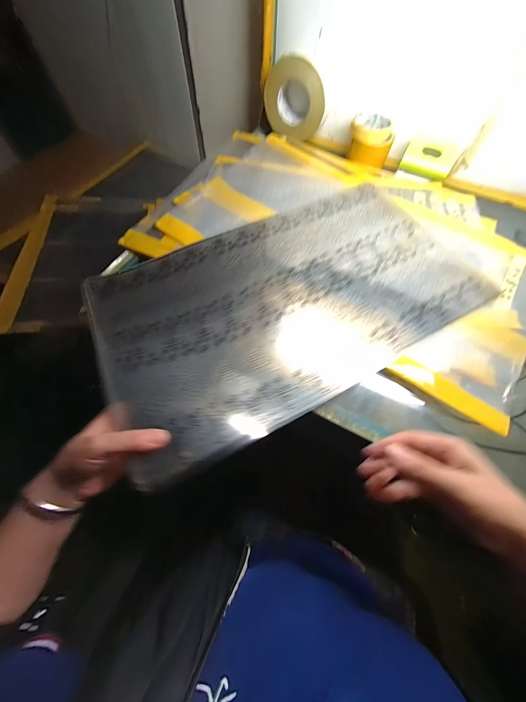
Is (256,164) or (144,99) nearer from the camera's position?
(256,164)

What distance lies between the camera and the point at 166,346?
33.8cm

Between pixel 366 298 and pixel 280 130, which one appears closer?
pixel 366 298

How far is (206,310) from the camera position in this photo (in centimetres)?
38.3

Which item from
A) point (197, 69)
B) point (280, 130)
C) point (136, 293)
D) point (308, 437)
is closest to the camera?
point (136, 293)

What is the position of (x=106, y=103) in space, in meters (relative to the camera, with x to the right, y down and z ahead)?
(-0.573, -0.907, 0.919)

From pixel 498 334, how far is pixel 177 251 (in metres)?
0.531

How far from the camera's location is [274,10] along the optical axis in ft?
1.635

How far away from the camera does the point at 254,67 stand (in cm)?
58.6

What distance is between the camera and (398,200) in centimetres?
52.3

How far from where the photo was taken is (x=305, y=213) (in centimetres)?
48.5

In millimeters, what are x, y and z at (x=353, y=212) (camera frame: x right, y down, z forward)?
(177, -271, 493)

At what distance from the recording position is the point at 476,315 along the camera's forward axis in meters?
0.389

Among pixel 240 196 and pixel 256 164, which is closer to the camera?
pixel 240 196

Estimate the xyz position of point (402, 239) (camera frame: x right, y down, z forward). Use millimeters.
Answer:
(258, -205, 463)

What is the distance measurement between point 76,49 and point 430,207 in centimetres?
121.7

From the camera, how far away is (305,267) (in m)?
0.420

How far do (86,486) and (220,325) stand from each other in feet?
0.786

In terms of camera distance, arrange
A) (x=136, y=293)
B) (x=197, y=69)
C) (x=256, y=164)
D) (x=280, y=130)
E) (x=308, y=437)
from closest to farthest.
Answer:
(x=136, y=293) → (x=308, y=437) → (x=256, y=164) → (x=280, y=130) → (x=197, y=69)

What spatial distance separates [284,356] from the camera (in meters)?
0.346

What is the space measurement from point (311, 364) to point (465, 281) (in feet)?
1.039

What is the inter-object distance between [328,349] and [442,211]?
1.370ft

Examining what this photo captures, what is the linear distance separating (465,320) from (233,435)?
0.385m
